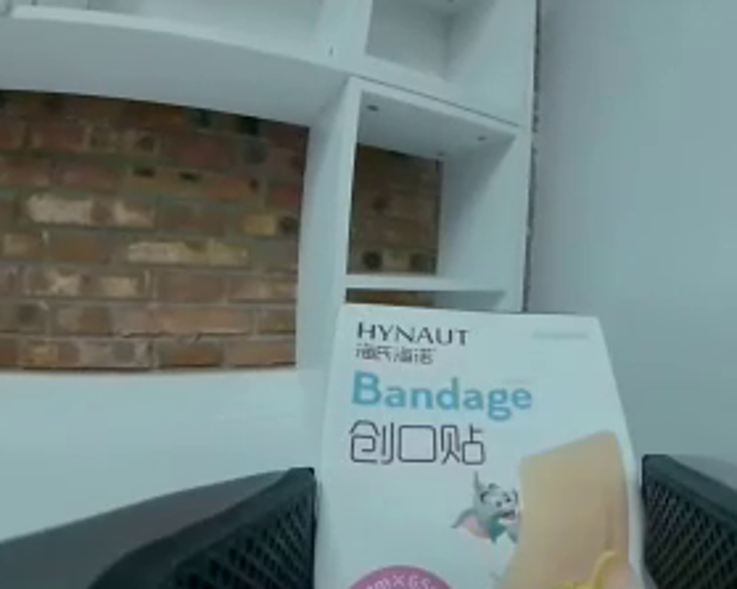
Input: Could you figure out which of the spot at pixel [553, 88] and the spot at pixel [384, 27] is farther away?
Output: spot at pixel [553, 88]
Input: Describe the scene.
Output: A white HYNAUT bandage box with a cartoon elephant on it sits between two dark, textured gripper fingers. Behind it are empty-looking white shelves in front of a brick wall, with a plain pale wall on the right.
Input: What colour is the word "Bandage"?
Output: Light blue
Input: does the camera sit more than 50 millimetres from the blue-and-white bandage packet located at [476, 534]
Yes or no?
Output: Yes
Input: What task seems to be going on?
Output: Gripping and moving a bandage box
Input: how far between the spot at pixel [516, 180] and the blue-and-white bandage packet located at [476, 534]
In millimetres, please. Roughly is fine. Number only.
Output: 575
